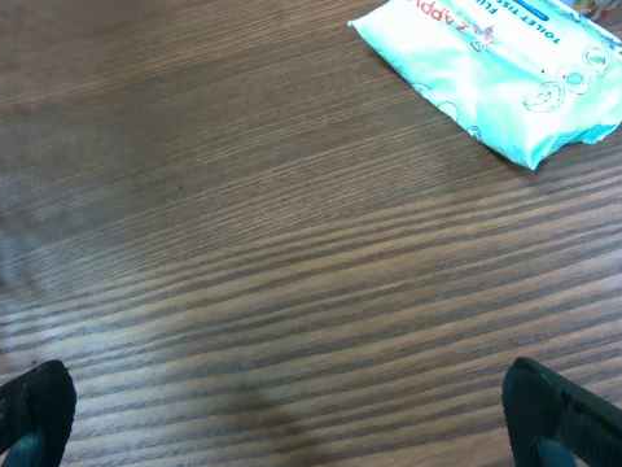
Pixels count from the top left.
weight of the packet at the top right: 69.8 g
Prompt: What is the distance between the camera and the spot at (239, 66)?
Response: about 23.4cm

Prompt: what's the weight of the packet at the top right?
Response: 69.8 g

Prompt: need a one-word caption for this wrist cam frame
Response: Tabletop

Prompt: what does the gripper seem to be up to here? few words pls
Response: probably approaching a packet to pick it up

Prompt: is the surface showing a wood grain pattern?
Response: yes, streaky brown wood grain

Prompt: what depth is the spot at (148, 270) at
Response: about 18.7cm

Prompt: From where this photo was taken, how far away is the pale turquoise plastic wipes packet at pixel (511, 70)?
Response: about 18.3cm

